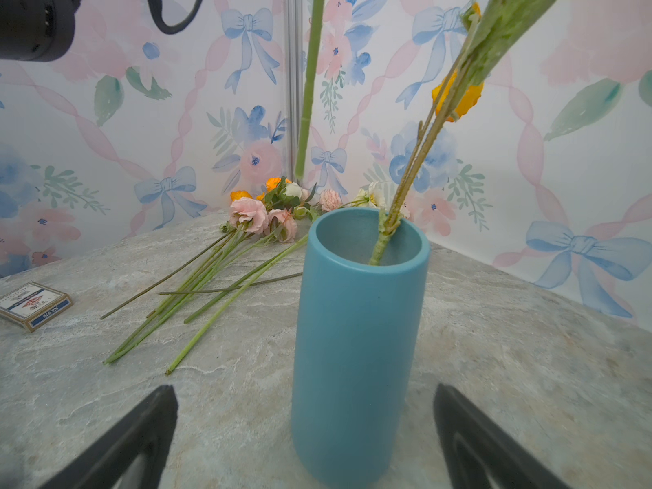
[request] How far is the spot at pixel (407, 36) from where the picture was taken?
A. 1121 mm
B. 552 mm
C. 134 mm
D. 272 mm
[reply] B. 552 mm
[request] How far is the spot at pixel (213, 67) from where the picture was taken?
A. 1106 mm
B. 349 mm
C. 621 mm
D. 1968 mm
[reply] C. 621 mm
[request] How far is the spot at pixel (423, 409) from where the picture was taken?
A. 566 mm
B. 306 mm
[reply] B. 306 mm
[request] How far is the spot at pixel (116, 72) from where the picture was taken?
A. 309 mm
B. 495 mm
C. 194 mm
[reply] B. 495 mm
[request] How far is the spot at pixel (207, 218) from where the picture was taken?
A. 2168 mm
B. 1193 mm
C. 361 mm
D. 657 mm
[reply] D. 657 mm
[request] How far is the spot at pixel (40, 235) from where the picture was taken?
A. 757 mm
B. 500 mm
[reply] B. 500 mm
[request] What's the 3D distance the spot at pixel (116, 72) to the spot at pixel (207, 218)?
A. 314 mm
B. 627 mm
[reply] A. 314 mm
